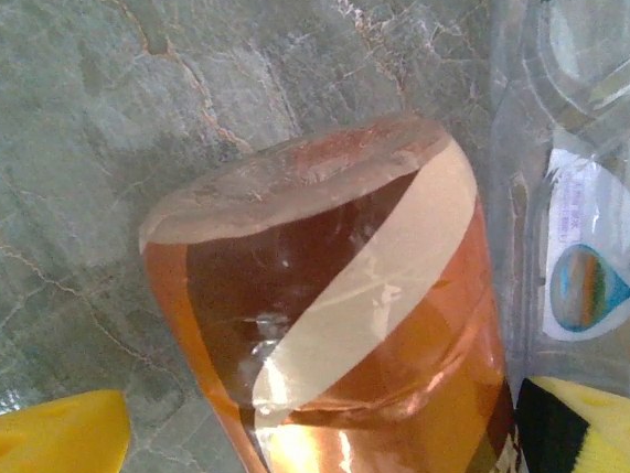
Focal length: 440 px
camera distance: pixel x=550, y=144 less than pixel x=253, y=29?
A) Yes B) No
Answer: B)
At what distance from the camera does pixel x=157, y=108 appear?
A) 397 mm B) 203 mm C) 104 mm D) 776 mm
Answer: C)
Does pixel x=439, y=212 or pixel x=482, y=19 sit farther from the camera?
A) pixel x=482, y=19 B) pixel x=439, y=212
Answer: A)
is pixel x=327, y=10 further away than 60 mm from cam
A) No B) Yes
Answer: B)
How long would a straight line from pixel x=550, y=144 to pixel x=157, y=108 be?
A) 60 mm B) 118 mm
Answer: B)
